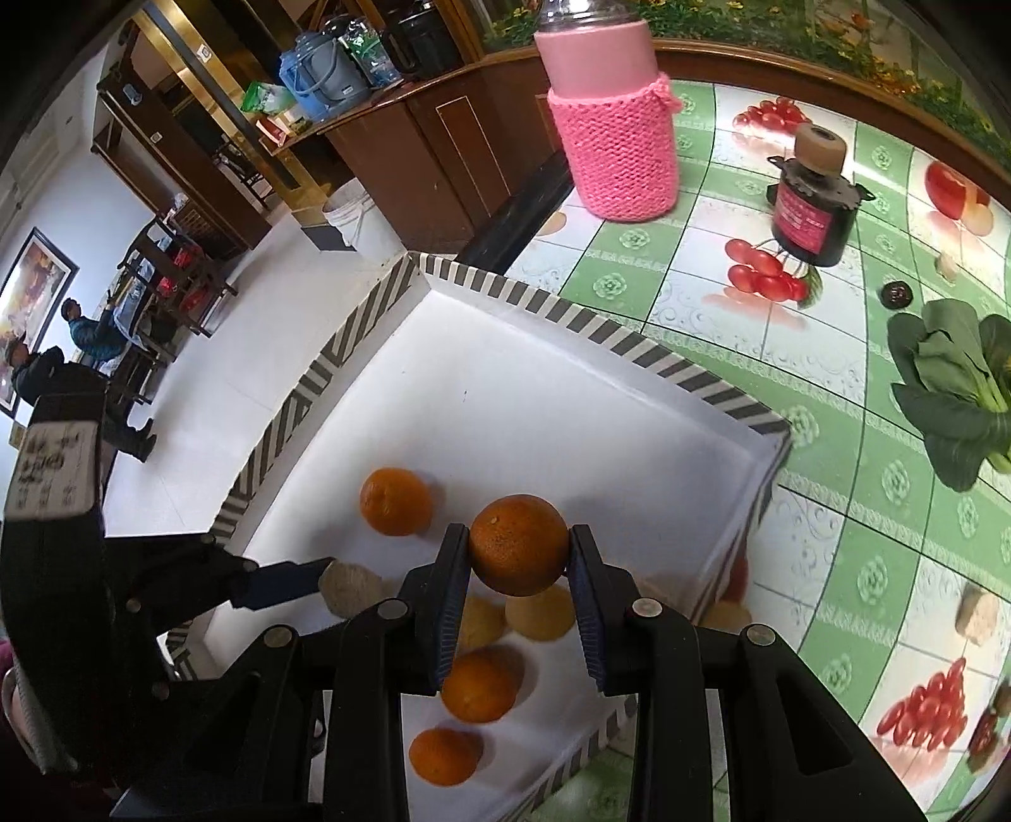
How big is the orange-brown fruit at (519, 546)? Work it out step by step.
Physical size ~ 3.0 cm
Edges: (519, 494), (519, 596)
Size in the image = 596 - 494 = 102 px
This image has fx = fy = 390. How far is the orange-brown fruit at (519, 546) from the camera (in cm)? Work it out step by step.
Depth = focal length * physical size / size in the image = 390 * 3.0 / 102 = 11.5 cm
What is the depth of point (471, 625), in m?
0.14
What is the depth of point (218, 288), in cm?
222.4
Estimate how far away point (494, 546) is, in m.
0.10
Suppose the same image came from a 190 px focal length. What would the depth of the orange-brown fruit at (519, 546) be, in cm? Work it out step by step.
Depth = focal length * physical size / size in the image = 190 * 3.0 / 102 = 5.6 cm
